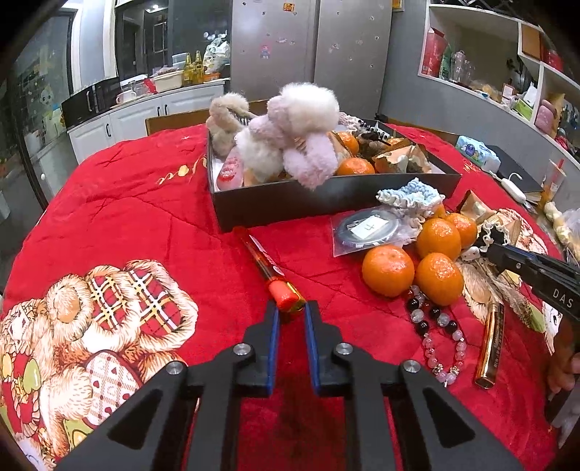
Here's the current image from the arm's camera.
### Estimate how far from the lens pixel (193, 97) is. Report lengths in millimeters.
1134 millimeters

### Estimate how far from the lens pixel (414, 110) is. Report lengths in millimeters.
909 millimeters

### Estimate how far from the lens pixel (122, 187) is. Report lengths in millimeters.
222 millimeters

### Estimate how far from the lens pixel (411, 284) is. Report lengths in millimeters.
148 millimeters

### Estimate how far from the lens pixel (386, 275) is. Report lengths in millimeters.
132 millimeters

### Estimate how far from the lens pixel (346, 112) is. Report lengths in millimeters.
1110 millimeters

